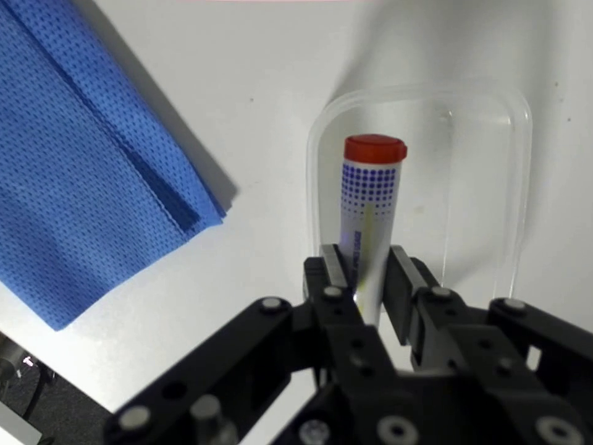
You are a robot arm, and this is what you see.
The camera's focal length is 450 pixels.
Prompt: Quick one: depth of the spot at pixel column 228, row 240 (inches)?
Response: The spot at pixel column 228, row 240 sits about 10.9 inches away.

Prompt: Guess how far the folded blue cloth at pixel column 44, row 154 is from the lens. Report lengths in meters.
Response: Depth: 0.238 meters.

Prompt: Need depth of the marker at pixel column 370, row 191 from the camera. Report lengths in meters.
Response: About 0.148 meters from the camera.

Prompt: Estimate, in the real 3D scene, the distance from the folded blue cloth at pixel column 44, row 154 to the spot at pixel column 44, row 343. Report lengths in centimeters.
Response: Around 12.6 centimeters, point to point.

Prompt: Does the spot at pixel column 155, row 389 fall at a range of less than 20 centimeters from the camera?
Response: yes

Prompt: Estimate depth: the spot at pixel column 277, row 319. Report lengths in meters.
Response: 0.116 meters.

